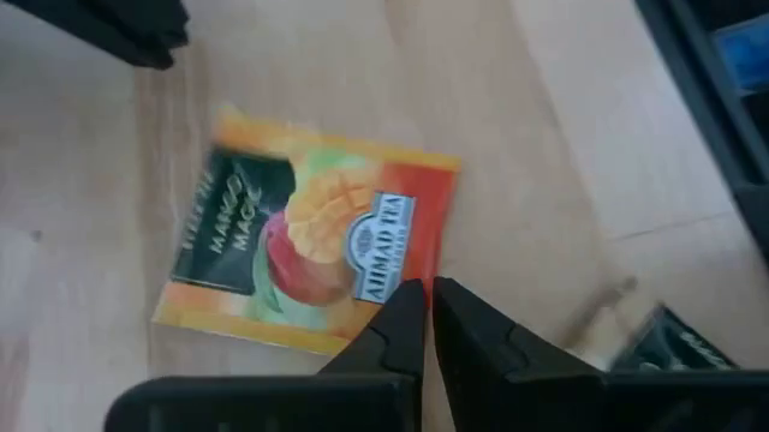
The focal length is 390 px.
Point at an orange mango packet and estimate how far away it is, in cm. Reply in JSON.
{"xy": [314, 227], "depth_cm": 11.6}
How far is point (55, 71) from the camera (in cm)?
13.8
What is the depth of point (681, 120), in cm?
12.8
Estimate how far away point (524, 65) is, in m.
0.136
